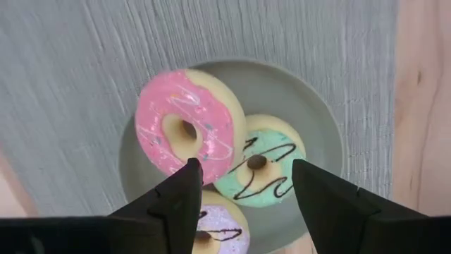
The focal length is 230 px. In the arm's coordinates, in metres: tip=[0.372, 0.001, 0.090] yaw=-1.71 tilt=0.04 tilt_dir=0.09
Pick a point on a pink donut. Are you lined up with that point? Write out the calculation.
Pink donut: pixel (187, 132)
Going straight down, the gripper lands at: (243, 140)
Error right in the image ~ -0.037 m
Error up in the image ~ 0.002 m
Image right, in the arm's axes = (cos(yaw), sin(yaw)) = (cos(-1.71), sin(-1.71)) = (-0.139, -0.990)
Image up, in the arm's axes = (-sin(yaw), cos(yaw)) = (0.990, -0.139)
Move = error right * image right + error up * image up = -0.037 * (-0.139, -0.990) + 0.002 * (0.990, -0.139) = (0.007, 0.036) m
Goal = tip + move = (0.372, 0.001) + (0.007, 0.036) = (0.379, 0.037) m
Length of the move = sqrt(0.007**2 + 0.036**2) = 0.037 m
Lined up (within 0.02 m)? 0.037 >= 0.02, so no
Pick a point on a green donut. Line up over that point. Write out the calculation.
Green donut: pixel (262, 166)
Going straight down, the gripper lands at: (243, 140)
Error right in the image ~ 0.020 m
Error up in the image ~ -0.040 m
Image right, in the arm's axes = (cos(yaw), sin(yaw)) = (cos(-1.71), sin(-1.71)) = (-0.139, -0.990)
Image up, in the arm's axes = (-sin(yaw), cos(yaw)) = (0.990, -0.139)
Move = error right * image right + error up * image up = 0.020 * (-0.139, -0.990) + (-0.040) * (0.990, -0.139) = (-0.042, -0.014) m
Goal = tip + move = (0.372, 0.001) + (-0.042, -0.014) = (0.330, -0.013) m
Length of the move = sqrt((-0.042)**2 + (-0.014)**2) = 0.044 m
Lined up before moving (within 0.02 m)? 0.044 >= 0.02, so no
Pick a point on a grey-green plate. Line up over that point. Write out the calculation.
Grey-green plate: pixel (320, 134)
Going straight down, the gripper lands at: (243, 140)
Error right in the image ~ 0.076 m
Error up in the image ~ -0.019 m (as if seen from straight overhead; perspective puts the point's pixel above the landing spot)
Image right, in the arm's axes = (cos(yaw), sin(yaw)) = (cos(-1.71), sin(-1.71)) = (-0.139, -0.990)
Image up, in the arm's axes = (-sin(yaw), cos(yaw)) = (0.990, -0.139)
Move = error right * image right + error up * image up = 0.076 * (-0.139, -0.990) + (-0.019) * (0.990, -0.139) = (-0.029, -0.073) m
Goal = tip + move = (0.372, 0.001) + (-0.029, -0.073) = (0.343, -0.072) m
Length of the move = sqrt((-0.029)**2 + (-0.073)**2) = 0.079 m
Lined up before moving (within 0.02 m)? 0.079 >= 0.02, so no
